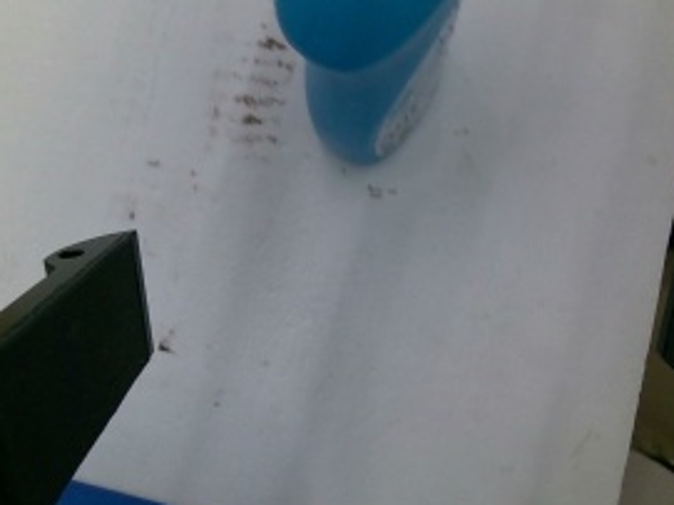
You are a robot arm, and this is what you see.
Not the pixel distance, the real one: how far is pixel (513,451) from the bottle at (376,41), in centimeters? About 22.9 centimeters, straight-line.
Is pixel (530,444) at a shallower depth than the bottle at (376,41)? Nope
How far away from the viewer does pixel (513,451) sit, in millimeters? Around 288 millimeters.
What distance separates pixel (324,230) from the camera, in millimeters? Roughly 300 millimeters from the viewpoint.
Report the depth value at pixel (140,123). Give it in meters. Roughly 0.310 meters.
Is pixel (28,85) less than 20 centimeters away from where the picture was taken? Nope
